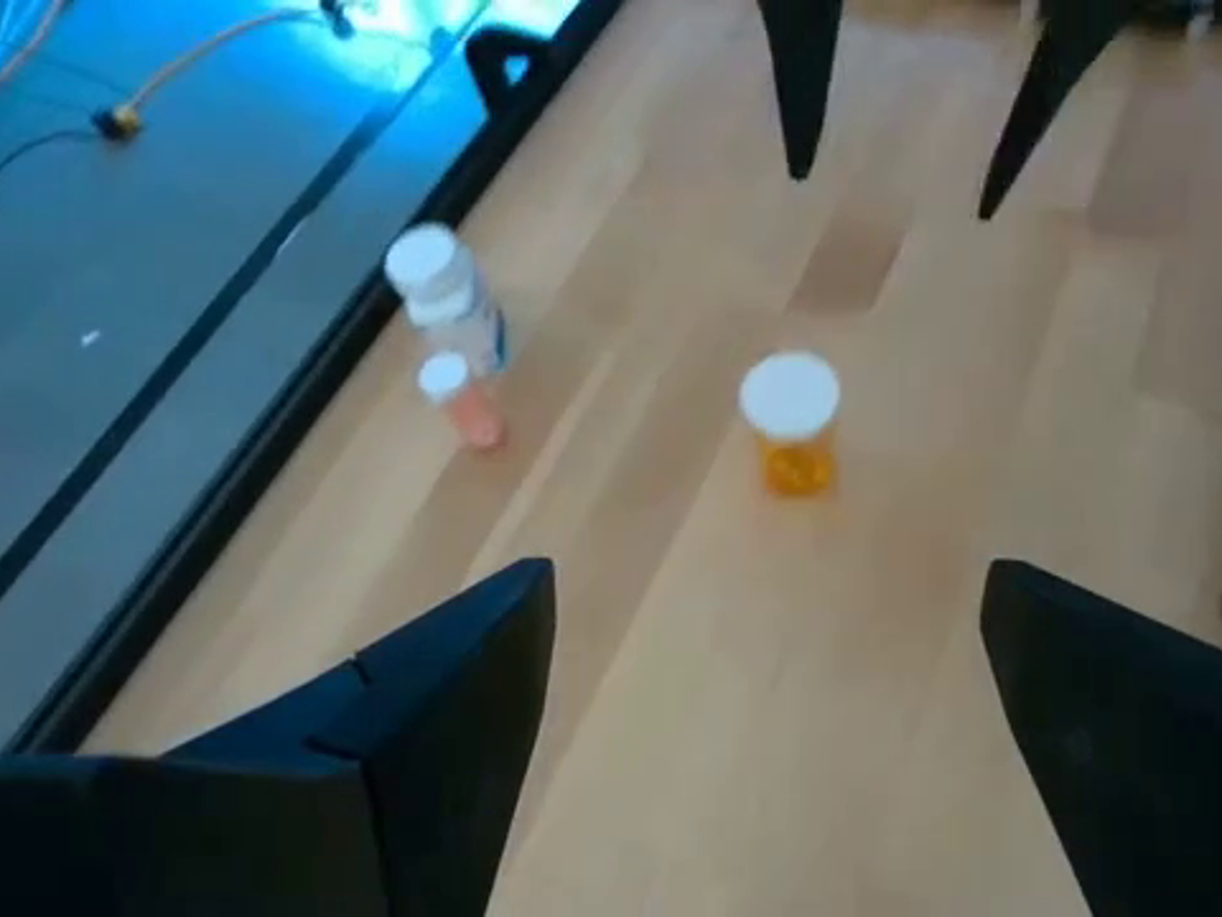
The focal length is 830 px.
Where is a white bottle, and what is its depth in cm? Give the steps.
Pixel: (449, 306)
Edges: (410, 229), (487, 375)
Apparent size = √((487 - 410)² + (375 - 229)²) = 165 px
True size ≈ 9.1 cm
Distance = focal length × true size / apparent size = 830 × 9.1 / 165 = 45.8 cm
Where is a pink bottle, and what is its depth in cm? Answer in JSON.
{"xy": [449, 385], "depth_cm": 41.7}
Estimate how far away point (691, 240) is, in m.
0.52
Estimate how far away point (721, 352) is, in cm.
47.6
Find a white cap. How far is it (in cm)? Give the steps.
Pixel: (790, 385)
Edges: (742, 396), (838, 396)
Apparent size = 838 - 742 = 96 px
True size ≈ 4.4 cm
Distance = focal length × true size / apparent size = 830 × 4.4 / 96 = 38.0 cm
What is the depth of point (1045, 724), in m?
0.09
